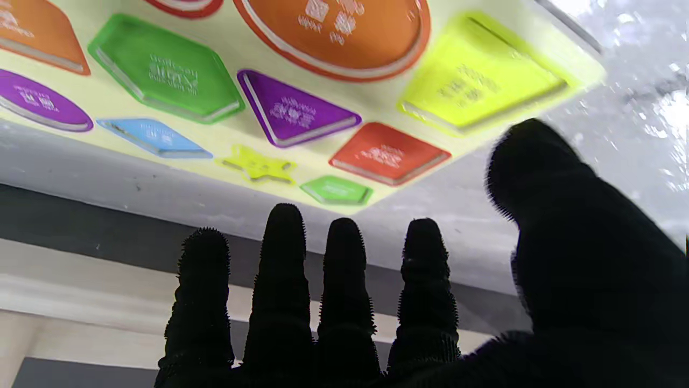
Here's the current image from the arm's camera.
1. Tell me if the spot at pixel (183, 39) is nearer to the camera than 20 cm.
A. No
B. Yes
B. Yes
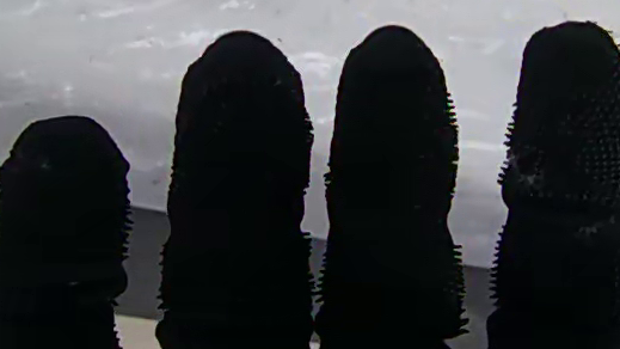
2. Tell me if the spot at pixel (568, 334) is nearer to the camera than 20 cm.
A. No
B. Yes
B. Yes
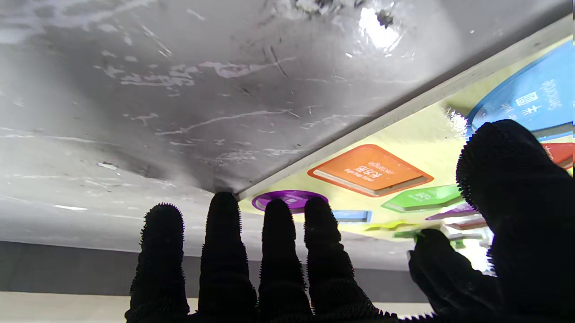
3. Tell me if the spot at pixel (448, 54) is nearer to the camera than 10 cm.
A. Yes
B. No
A. Yes
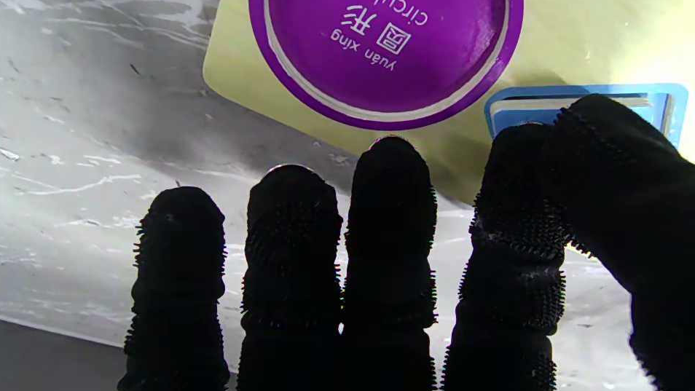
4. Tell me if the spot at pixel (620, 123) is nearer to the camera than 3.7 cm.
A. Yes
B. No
B. No
